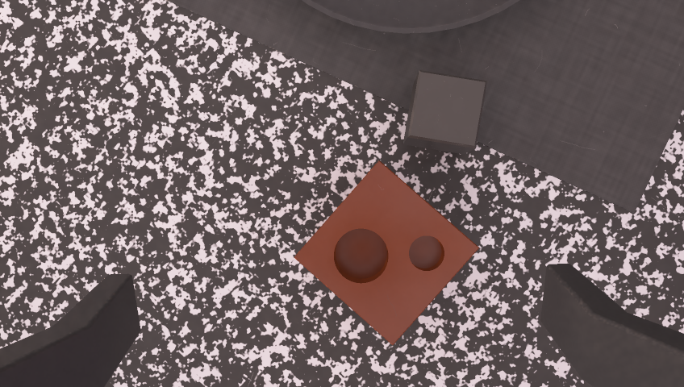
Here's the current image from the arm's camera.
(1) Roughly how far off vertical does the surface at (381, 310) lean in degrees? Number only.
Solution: 90
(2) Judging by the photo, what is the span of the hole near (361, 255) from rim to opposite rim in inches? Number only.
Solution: 1
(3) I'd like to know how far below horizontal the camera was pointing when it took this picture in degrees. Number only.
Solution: 87
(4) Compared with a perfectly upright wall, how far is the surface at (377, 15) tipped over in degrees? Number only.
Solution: 56
